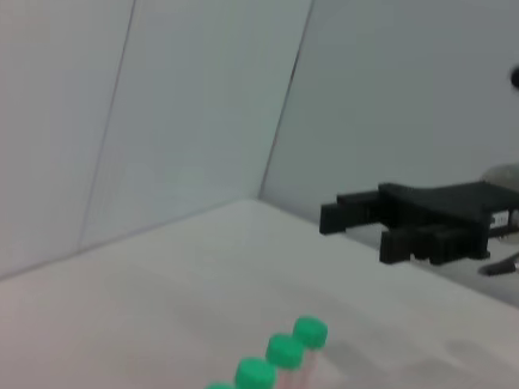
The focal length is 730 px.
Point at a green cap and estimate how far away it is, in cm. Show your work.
Position in the image: (254, 377)
Opposite edges: (237, 372), (274, 382)
Size in pixels = sqrt((274 - 237)**2 + (382 - 372)**2) = 38 px
True size ~ 2.0 cm
Distance = focal length * true size / size in pixels = 730 * 2.0 / 38 = 38.4 cm
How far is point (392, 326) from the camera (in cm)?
78.0
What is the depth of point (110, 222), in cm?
76.9
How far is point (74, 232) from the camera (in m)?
0.719
